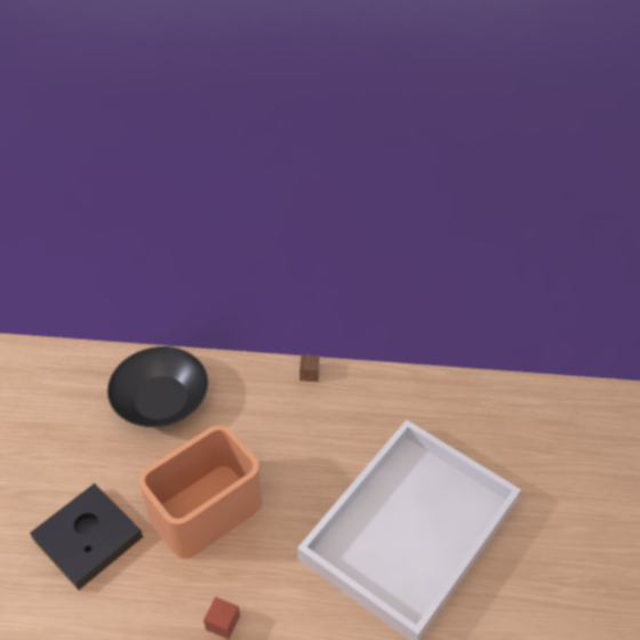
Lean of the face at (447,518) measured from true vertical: 90 degrees
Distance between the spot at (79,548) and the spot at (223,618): 171 mm
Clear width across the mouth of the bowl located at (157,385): 112 mm
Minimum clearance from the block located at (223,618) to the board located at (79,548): 112 mm
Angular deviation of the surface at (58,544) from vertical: 90 degrees
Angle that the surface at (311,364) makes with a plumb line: 89 degrees
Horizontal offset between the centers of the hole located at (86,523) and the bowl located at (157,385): 177 mm
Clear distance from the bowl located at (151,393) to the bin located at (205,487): 54 mm
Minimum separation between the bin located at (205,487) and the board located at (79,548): 14 mm
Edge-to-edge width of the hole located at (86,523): 26 mm
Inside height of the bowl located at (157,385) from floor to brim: 23 mm
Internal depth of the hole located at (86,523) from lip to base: 12 mm
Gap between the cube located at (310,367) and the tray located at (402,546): 121 mm
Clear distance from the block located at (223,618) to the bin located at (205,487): 61 mm
